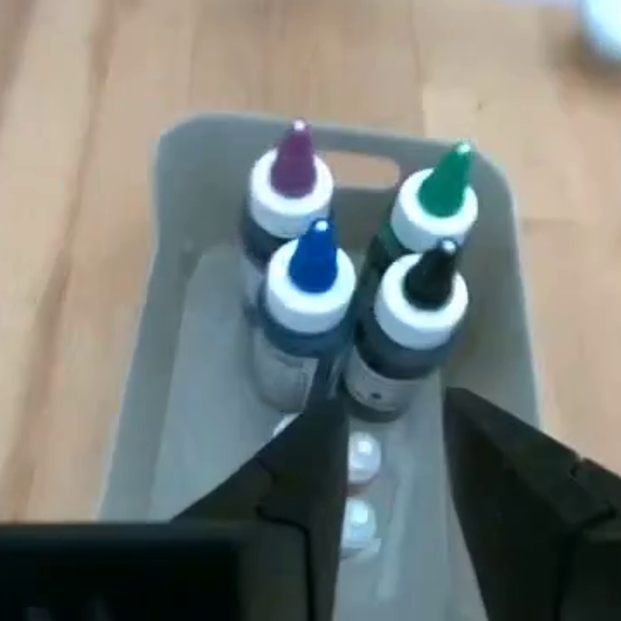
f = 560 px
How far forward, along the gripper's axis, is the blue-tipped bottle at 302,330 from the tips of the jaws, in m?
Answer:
Ignoring sideways offset, the blue-tipped bottle at 302,330 is ahead of the fingertips along the gripper's axis by 0.062 m.
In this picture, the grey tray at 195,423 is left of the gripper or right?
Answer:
To reach the grey tray at 195,423, the hand has to go left.
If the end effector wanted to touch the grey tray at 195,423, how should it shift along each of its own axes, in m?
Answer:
The TCP reaches the grey tray at 195,423 after a tool-frame translation of 0.073 m to the left, 0.072 m down and 0.111 m forward.
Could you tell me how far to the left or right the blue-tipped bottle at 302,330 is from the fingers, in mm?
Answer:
With respect to the gripper tips, the lateral displacement of the blue-tipped bottle at 302,330 is 23 mm to the left.
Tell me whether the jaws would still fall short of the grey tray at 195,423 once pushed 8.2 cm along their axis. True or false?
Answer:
True.
